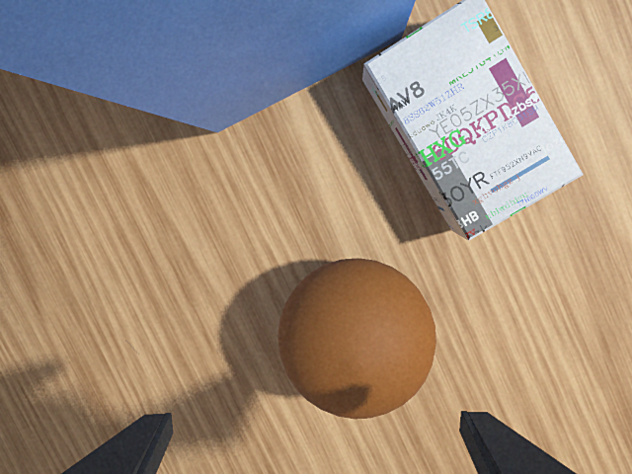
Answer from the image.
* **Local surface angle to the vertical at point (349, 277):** 27°
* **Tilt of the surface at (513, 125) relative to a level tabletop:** 0°
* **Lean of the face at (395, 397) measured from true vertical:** 49°
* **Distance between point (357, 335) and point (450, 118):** 0.071 m
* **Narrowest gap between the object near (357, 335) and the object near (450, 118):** 0.022 m
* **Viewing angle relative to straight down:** 9°
